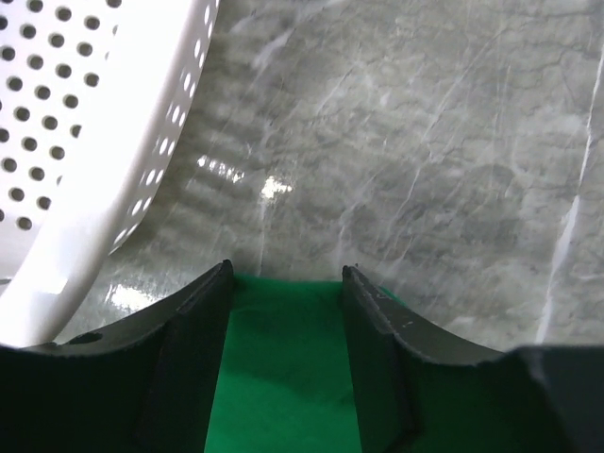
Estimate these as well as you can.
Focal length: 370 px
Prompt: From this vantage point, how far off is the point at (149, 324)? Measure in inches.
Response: 3.4 inches

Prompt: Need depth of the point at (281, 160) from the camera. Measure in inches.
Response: 6.0 inches

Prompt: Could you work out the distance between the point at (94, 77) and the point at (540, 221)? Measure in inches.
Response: 7.5 inches

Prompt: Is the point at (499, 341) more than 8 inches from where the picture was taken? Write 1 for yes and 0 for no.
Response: 0

